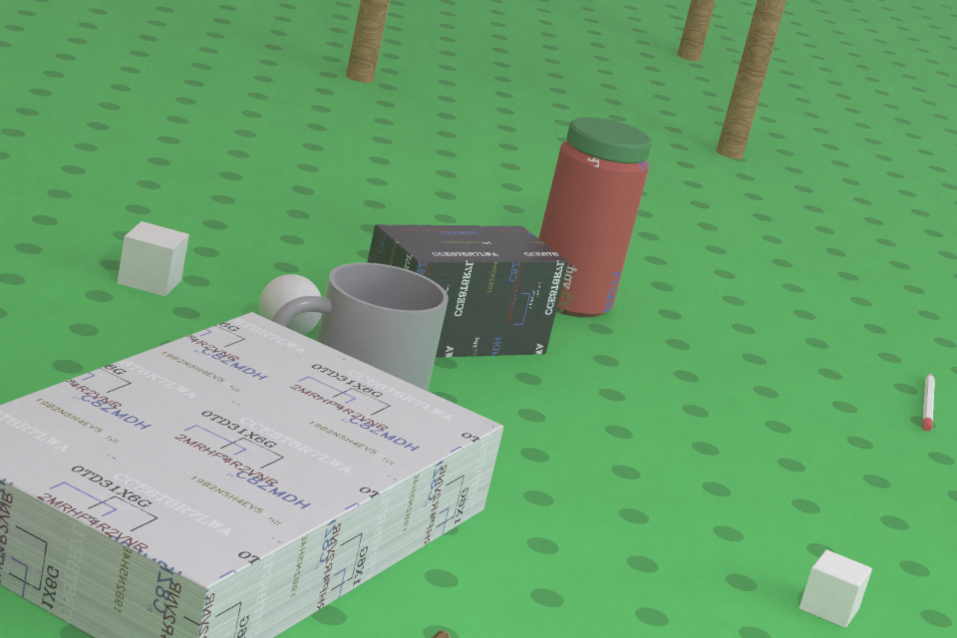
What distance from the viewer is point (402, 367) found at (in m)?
1.246

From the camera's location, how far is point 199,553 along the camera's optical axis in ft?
3.123

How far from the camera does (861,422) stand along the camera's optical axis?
143.5cm

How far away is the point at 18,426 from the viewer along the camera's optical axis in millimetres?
1031

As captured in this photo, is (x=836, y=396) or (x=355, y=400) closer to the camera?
(x=355, y=400)

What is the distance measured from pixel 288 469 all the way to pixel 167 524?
0.322ft

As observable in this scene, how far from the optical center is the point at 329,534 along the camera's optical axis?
1.015m

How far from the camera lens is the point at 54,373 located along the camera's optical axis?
122.8cm

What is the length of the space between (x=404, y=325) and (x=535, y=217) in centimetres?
48.4

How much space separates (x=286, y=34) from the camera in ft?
6.806

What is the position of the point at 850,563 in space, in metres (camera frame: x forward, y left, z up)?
(1.155, -0.215, -0.142)

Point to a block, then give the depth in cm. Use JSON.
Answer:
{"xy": [835, 588], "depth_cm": 113.8}

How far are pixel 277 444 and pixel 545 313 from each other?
373 mm

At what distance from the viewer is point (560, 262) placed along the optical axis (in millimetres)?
1394

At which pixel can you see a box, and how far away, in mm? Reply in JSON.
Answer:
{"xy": [481, 283], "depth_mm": 1368}

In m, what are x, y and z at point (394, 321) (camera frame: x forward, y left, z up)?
(1.231, 0.052, -0.002)

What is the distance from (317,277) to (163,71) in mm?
476

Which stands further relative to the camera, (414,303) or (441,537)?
(414,303)

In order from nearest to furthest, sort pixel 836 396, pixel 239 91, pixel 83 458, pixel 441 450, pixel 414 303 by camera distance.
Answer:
pixel 83 458, pixel 441 450, pixel 414 303, pixel 836 396, pixel 239 91
